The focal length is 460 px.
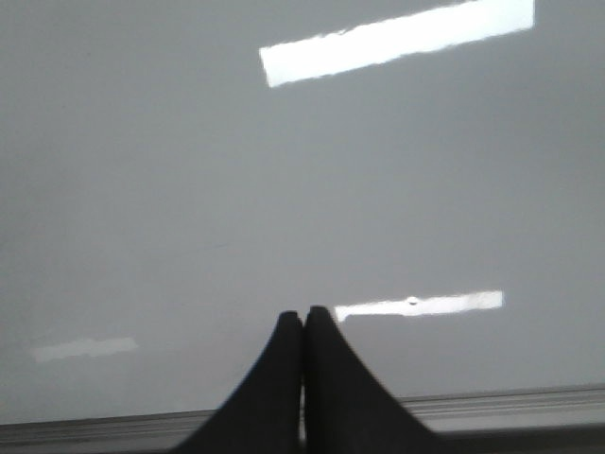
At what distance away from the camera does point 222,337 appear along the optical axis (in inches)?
10.30

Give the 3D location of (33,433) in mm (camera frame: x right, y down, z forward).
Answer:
(-156, 123, 266)

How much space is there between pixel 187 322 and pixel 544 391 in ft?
0.627

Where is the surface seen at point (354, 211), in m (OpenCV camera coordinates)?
(0.027, -0.003, 0.262)

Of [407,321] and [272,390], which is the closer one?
[272,390]

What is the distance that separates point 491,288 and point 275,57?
0.595 feet

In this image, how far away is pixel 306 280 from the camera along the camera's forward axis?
0.259 m

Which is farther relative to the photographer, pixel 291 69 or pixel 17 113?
pixel 17 113

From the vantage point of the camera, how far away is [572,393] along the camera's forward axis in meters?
0.228

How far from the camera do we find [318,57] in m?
0.278

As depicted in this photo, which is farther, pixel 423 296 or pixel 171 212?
pixel 171 212

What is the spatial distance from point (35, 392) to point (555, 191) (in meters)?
0.314

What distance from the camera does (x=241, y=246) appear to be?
0.883ft

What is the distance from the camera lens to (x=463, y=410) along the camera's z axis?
9.09 inches

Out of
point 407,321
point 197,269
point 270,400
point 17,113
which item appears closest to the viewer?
point 270,400

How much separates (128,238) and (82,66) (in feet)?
0.393

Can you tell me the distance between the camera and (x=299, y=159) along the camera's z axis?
0.272 m

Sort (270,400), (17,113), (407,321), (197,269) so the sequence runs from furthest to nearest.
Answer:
(17,113) → (197,269) → (407,321) → (270,400)

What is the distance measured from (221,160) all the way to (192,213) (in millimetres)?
36

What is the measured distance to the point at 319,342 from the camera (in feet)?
0.312

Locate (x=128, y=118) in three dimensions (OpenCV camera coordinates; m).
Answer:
(-0.113, -0.062, 0.294)

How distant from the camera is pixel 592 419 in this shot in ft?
0.721

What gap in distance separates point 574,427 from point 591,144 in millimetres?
143
